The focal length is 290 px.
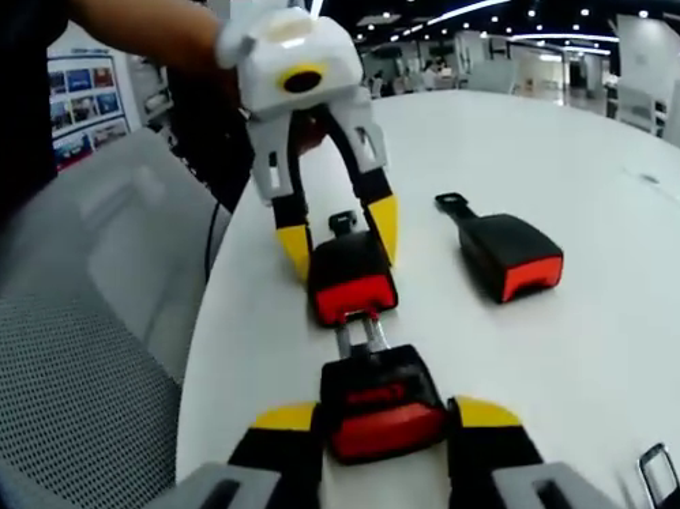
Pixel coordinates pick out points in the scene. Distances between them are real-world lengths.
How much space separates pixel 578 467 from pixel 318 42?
23.2cm

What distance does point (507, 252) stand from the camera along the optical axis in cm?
14.7

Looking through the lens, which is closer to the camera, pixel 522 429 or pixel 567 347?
pixel 522 429

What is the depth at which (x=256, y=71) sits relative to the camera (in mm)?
116

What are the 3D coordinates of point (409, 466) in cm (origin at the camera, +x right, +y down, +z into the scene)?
(2.7, 9.0, 9.5)

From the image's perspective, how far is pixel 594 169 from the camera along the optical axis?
0.935 ft

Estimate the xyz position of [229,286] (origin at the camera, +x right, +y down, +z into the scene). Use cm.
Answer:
(-10.0, 2.7, 24.5)

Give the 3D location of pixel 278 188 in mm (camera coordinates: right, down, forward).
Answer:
(-43, -46, 193)

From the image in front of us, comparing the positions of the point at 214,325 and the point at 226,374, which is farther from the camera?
the point at 214,325

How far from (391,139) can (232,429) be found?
0.55m

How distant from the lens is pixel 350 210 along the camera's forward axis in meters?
0.30

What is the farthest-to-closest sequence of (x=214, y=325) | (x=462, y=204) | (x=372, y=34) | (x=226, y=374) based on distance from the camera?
1. (x=372, y=34)
2. (x=462, y=204)
3. (x=214, y=325)
4. (x=226, y=374)

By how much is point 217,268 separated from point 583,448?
32.2 centimetres

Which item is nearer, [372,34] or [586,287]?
[586,287]

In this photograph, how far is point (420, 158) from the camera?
40.5 centimetres

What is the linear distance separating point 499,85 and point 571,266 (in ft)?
5.20

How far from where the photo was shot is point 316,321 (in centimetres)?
18.3

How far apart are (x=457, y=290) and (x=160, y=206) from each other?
32.9cm

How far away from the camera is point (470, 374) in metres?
0.12

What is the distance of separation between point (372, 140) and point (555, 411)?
0.656 feet

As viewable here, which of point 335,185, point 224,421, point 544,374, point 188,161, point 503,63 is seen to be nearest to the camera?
point 544,374

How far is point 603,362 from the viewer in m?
0.10

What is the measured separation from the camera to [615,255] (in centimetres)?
15.2
